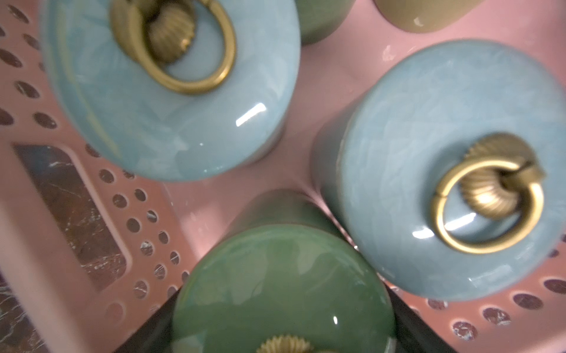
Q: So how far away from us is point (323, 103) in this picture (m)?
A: 0.143 m
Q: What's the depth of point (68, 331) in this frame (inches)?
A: 2.9 in
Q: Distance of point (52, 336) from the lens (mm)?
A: 73 mm
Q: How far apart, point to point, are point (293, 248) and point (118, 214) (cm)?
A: 10.5 cm
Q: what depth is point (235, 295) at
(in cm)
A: 6.2 cm
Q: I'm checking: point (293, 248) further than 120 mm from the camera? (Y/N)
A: N
